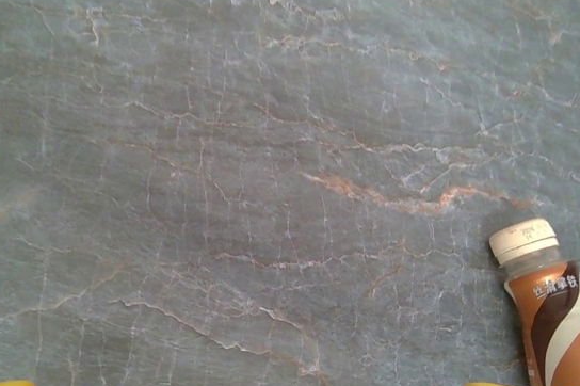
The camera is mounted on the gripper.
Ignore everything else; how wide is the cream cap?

Something like 17 millimetres.

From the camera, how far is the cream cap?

About 234 millimetres.

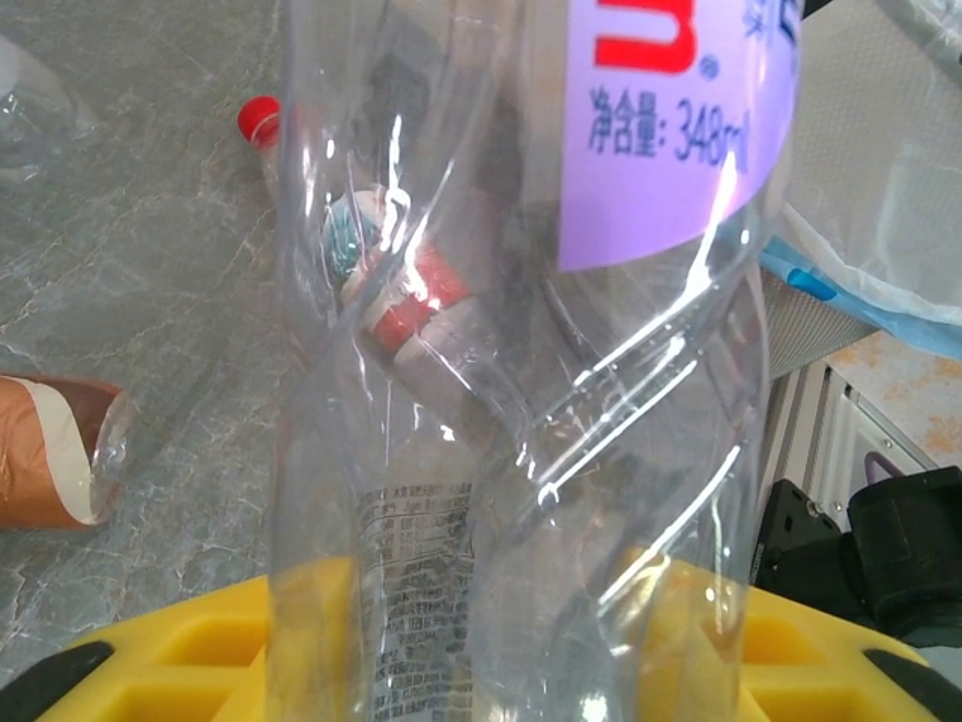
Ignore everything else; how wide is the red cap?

Something like 26 millimetres.

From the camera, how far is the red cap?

About 376 millimetres.

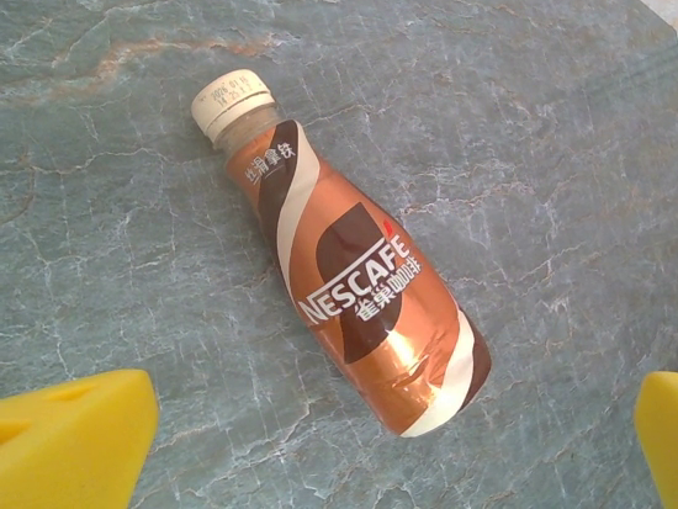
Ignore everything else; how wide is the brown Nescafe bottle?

Something like 49 millimetres.

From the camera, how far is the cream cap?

About 191 millimetres.

